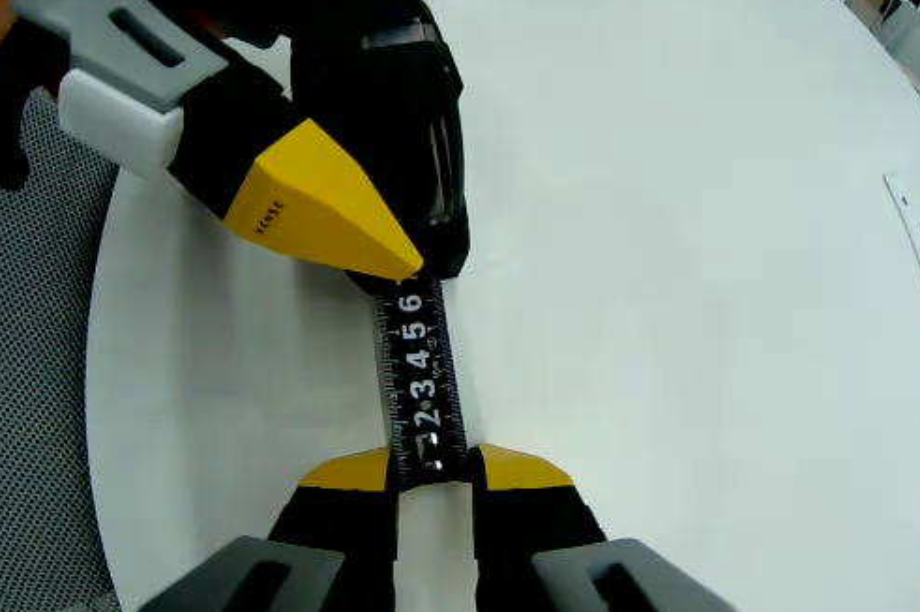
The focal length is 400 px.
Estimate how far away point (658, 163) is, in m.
0.17
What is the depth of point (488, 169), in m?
0.17
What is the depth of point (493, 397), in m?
0.13
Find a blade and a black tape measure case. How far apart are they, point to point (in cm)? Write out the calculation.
Blade: at (420, 371), depth ≈ 12.1 cm
Black tape measure case: at (386, 111), depth ≈ 9.2 cm
Difference across the image ≈ 7.2 cm
Depth difference = 12.1 - 9.2 = 2.9 cm
Straight-line distance = √(difference across the image² + depth difference²) = √(7.2² + 2.9²) = 7.8 cm
